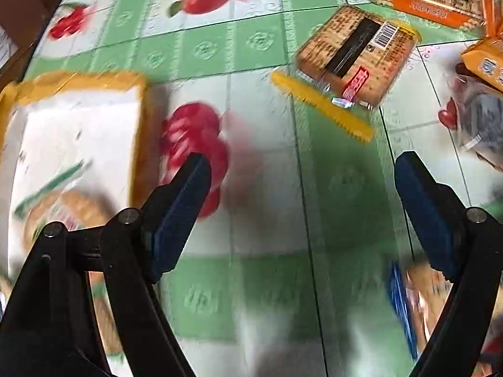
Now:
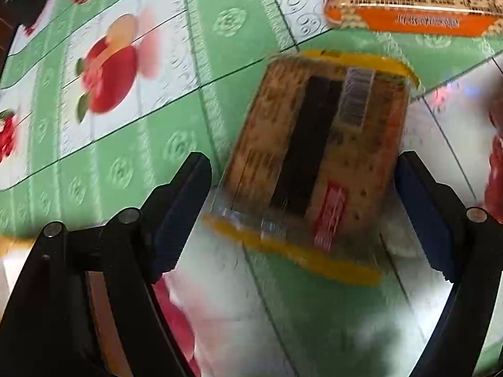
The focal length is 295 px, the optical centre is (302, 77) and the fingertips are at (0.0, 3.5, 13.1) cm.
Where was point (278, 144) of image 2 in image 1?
[337, 42]
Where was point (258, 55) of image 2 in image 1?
[324, 4]
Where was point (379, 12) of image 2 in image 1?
out of view
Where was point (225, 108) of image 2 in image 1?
[298, 25]
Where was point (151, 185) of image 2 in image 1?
[231, 59]
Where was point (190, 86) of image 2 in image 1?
[275, 10]
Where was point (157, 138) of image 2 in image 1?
[242, 34]
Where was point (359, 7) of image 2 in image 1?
out of view
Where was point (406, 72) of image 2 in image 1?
[414, 32]
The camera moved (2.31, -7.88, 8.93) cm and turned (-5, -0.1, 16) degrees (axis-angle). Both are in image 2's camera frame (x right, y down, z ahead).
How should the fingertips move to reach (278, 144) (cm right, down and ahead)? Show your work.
Same point in image 1: (337, 42)
Lens distortion: small
Corrected for the turn = (337, 42) rotated by (5, 0.1, -16) degrees = (323, 7)
Disparity in y = 7 - 144 = -137 px
Pixels from centre = 7 - 77 = -70 px
Depth = (focal length * move down - pixels from centre * move ahead) / disparity = (295 * (-7.88) - (-70) * 8.93) / (-137) = (-2324.6 - (-625.1)) / (-137) = -1699.5 / (-137) = 12.4 cm
Right of the camera = (x - centre x) * depth / focal length = (278 - 302) * 12.4 / 295 = -1.0 cm
Down from the camera = (y - centre y) * depth / focal length = (144 - 77) * 12.4 / 295 = 2.8 cm
From the fingertips = (right, down, depth) - fingertips = (-1.0, 2.8, 12.4) - (0.0, 3.5, 13.1) = (-1.0, -0.7, -0.7) cm
If I closed now, would that point be between the fingertips? yes
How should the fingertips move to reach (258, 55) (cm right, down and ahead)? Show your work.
Same point in image 1: (324, 4)
Lens distortion: small
Corrected for the turn = (324, 4) rotated by (5, 0.1, -16) degrees = (300, -27)
Disparity in y = -27 - 55 = -82 px
Pixels from centre = -27 - 77 = -104 px
Depth = (focal length * move down - pixels from centre * move ahead) / disparity = (295 * (-7.88) - (-104) * 8.93) / (-82) = (-2324.6 - (-928.72)) / (-82) = -1395.88 / (-82) = 17.0 cm
Right of the camera = (x - centre x) * depth / focal length = (258 - 302) * 17.0 / 295 = -2.5 cm
Down from the camera = (y - centre y) * depth / focal length = (55 - 77) * 17.0 / 295 = -1.3 cm
From the fingertips = (right, down, depth) - fingertips = (-2.5, -1.3, 17.0) - (0.0, 3.5, 13.1) = (-2.5, -4.8, 3.9) cm
If I closed now, would that point be between the fingertips? no
